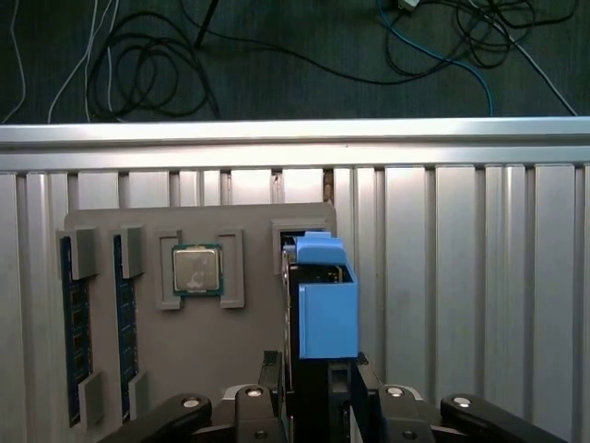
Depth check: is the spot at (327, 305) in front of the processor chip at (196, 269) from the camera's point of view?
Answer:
yes
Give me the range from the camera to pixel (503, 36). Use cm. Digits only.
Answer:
111.8
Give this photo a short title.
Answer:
Robot gripper above computer parts
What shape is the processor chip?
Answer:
The processor chip is roughly square.
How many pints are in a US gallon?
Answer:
8 pints
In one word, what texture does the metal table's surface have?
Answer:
Ridged
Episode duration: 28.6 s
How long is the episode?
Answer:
28.6 seconds
